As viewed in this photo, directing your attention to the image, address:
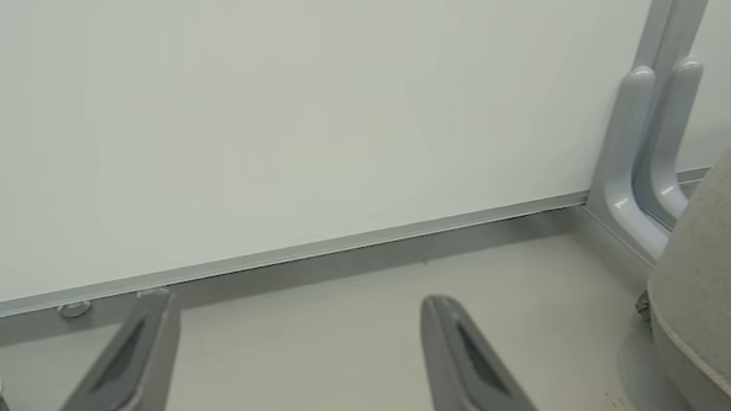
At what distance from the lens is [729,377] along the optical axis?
1.619ft

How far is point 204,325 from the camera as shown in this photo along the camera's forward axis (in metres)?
0.681

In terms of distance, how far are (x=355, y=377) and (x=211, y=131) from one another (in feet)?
0.958

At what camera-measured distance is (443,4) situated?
602 millimetres

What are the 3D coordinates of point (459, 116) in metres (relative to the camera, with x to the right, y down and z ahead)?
(0.099, -0.093, 0.675)

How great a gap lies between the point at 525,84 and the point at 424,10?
15.5cm

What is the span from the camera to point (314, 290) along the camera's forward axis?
0.742 metres

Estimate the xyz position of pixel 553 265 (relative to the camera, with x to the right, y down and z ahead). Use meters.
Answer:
(0.237, 0.078, 0.797)

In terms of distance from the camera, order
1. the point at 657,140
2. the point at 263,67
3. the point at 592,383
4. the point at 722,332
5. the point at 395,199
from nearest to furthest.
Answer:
the point at 722,332 < the point at 263,67 < the point at 592,383 < the point at 395,199 < the point at 657,140

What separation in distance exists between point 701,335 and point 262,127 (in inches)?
16.67

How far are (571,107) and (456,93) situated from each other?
0.501ft

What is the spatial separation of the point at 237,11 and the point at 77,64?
14.4 cm

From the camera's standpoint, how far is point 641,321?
2.360 feet

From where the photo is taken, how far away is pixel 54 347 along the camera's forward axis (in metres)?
0.638

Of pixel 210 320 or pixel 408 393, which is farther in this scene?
pixel 210 320

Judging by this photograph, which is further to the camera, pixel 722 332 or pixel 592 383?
pixel 592 383

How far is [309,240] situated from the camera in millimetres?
690

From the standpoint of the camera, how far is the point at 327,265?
781mm

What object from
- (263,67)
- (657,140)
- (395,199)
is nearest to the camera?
(263,67)

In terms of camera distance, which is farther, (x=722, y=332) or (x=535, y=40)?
(x=535, y=40)

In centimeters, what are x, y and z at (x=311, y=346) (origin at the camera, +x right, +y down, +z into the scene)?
(-5.8, 15.7, 66.2)

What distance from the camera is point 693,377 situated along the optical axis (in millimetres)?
535

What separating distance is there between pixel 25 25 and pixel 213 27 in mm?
153
